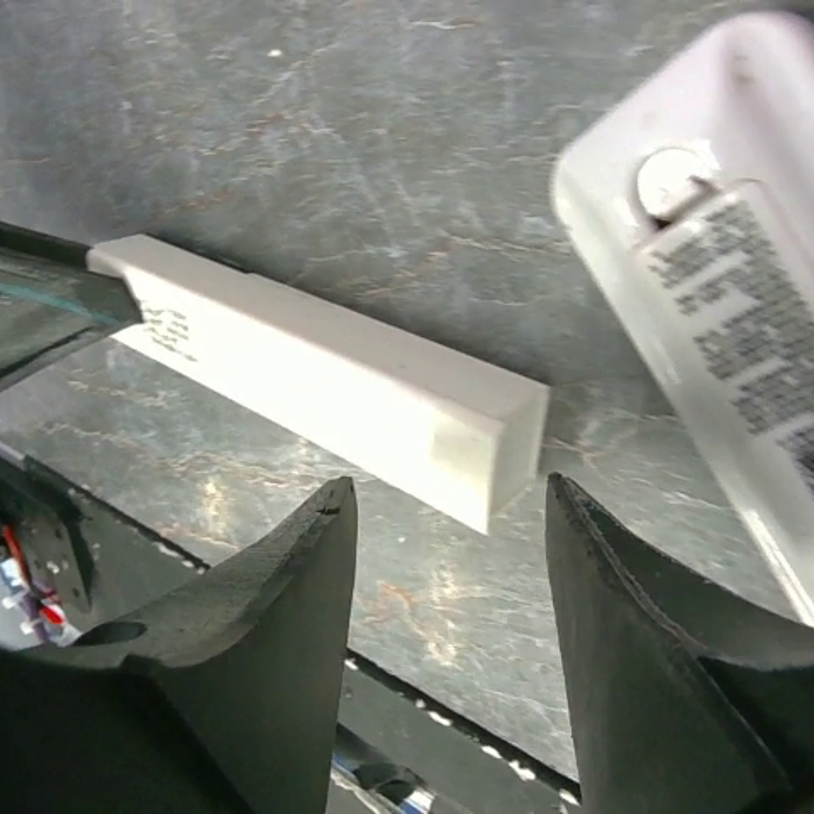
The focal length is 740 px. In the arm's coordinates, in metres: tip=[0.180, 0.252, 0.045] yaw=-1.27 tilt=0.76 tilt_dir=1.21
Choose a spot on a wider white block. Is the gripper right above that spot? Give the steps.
Wider white block: at (418, 411)
Spot straight below the gripper: (480, 471)
Gap right in the image ≈ -0.017 m
Gap up in the image ≈ 0.010 m
Image right, in the arm's axes = (cos(yaw), sin(yaw)) = (cos(-1.27), sin(-1.27)) = (0.296, -0.955)
Image up, in the arm's axes = (-sin(yaw), cos(yaw)) = (0.955, 0.296)
Move = gap right × image right + gap up × image up = -0.017 × (0.296, -0.955) + 0.010 × (0.955, 0.296) = (0.005, 0.019) m
Goal = tip + move = (0.180, 0.252) + (0.005, 0.019) = (0.185, 0.271) m
Distance to move = √(0.005² + 0.019²) = 0.01965 m
Lined up (within 0.02 m)? 0.01965 < 0.02, so yes
